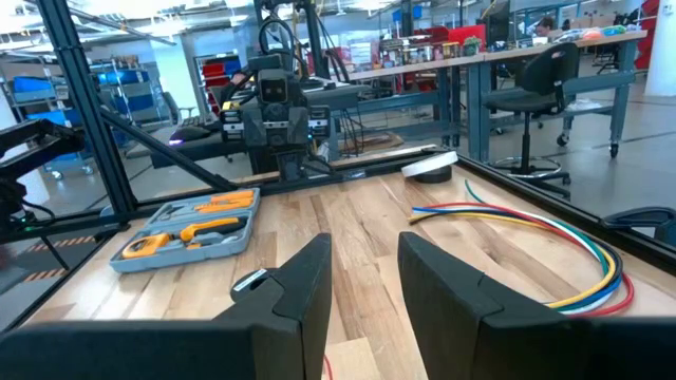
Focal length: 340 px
If you measured straight from the spot at (x=392, y=331) to the spot at (x=324, y=297) with a ruler, what would you get? Reply in plain English.
Answer: Straight-line distance, the spot at (x=392, y=331) to the spot at (x=324, y=297): 0.28 m.
If you measured straight from the spot at (x=446, y=59) to the spot at (x=485, y=225) with a ruler, what would you get? Reply in plain English.
Answer: Straight-line distance, the spot at (x=446, y=59) to the spot at (x=485, y=225): 2.31 m.
If you measured straight from the spot at (x=519, y=95) to the spot at (x=413, y=60) with a ruler, what would you get? Reply in plain English.
Answer: Straight-line distance, the spot at (x=519, y=95) to the spot at (x=413, y=60): 0.78 m.
Where along the depth axis is the spot at (x=413, y=60), counting from the camera? Answer in a sentence.
Answer: From the viewpoint of this photo, the spot at (x=413, y=60) is 2.53 m away.
Looking at this photo, what's the depth of the spot at (x=446, y=59)? Answer in a sentence.
Answer: Measured from the camera, the spot at (x=446, y=59) is 2.49 m away.
how far away is the spot at (x=485, y=225) from the camera in this shot
Answer in a sentence.
Answer: The spot at (x=485, y=225) sits 0.50 m from the camera.
